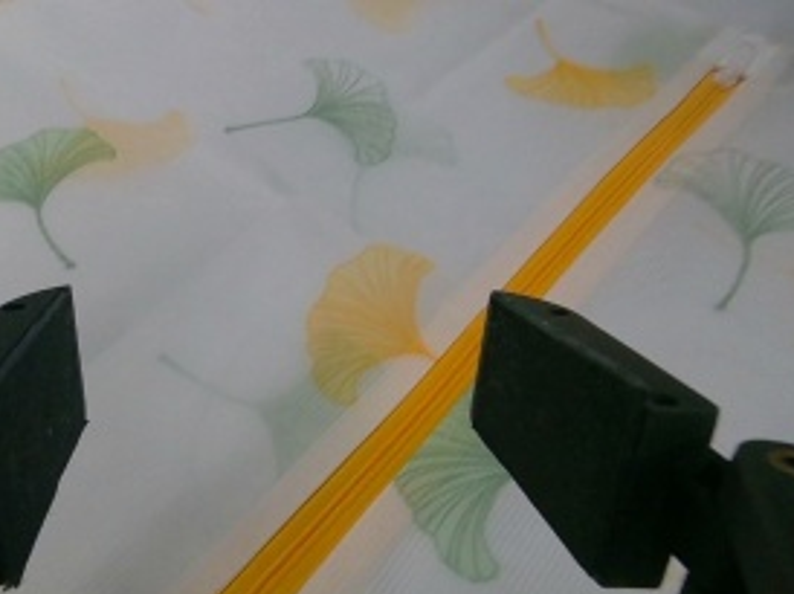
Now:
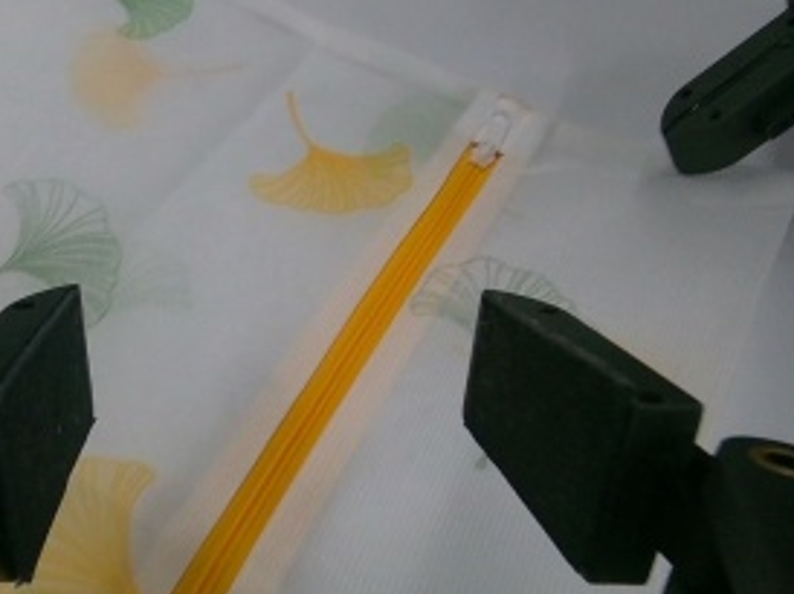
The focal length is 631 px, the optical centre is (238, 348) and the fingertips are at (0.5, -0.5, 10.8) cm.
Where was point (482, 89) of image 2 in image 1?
[727, 26]
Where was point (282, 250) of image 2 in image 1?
[535, 131]
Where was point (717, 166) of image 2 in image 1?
out of view
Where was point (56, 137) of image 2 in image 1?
[342, 32]
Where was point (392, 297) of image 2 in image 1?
[638, 172]
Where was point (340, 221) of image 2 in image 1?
[588, 115]
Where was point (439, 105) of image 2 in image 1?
[682, 36]
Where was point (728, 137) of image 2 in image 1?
out of view
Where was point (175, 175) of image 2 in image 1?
[441, 68]
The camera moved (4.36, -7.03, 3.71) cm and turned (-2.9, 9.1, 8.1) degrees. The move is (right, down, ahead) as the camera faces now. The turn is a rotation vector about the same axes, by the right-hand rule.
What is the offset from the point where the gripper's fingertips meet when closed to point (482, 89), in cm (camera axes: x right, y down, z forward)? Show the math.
Same point in image 1: (727, 26)
Lens distortion: small
Without the rotation = (727, 26) rotated by (2.9, -9.1, -8.1) degrees = (547, -37)
Disparity in y = -37 - 89 = -126 px
Pixels from centre = -37 - 348 = -385 px
Depth = (focal length × move down - pixels from centre × move ahead) / disparity = (631 × (-7.03) - (-385) × 3.71) / (-126) = (-4435.93 - (-1428.35)) / (-126) = -3007.58 / (-126) = 23.9 cm
Right of the camera = (x - centre x) × depth / focal length = (482 - 238) × 23.9 / 631 = 9.2 cm
Down from the camera = (y - centre y) × depth / focal length = (89 - 348) × 23.9 / 631 = -9.8 cm
Offset = (right, down, depth) - fingertips = (9.2, -9.8, 23.9) - (0.5, -0.5, 10.8) = (8.7, -9.3, 13.1) cm
Between the fingers? no
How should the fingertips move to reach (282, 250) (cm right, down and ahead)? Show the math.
Same point in image 1: (535, 131)
Lens distortion: small
Without the rotation = (535, 131) rotated by (2.9, -9.1, -8.1) degrees = (391, 76)
Disparity in y = 76 - 250 = -174 px
Pixels from centre = 76 - 348 = -272 px
Depth = (focal length × move down - pixels from centre × move ahead) / disparity = (631 × (-7.03) - (-272) × 3.71) / (-174) = (-4435.93 - (-1009.12)) / (-174) = -3426.81 / (-174) = 19.7 cm
Right of the camera = (x - centre x) × depth / focal length = (282 - 238) × 19.7 / 631 = 1.4 cm
Down from the camera = (y - centre y) × depth / focal length = (250 - 348) × 19.7 / 631 = -3.1 cm
Offset = (right, down, depth) - fingertips = (1.4, -3.1, 19.7) - (0.5, -0.5, 10.8) = (0.9, -2.6, 8.9) cm
Between the fingers? no
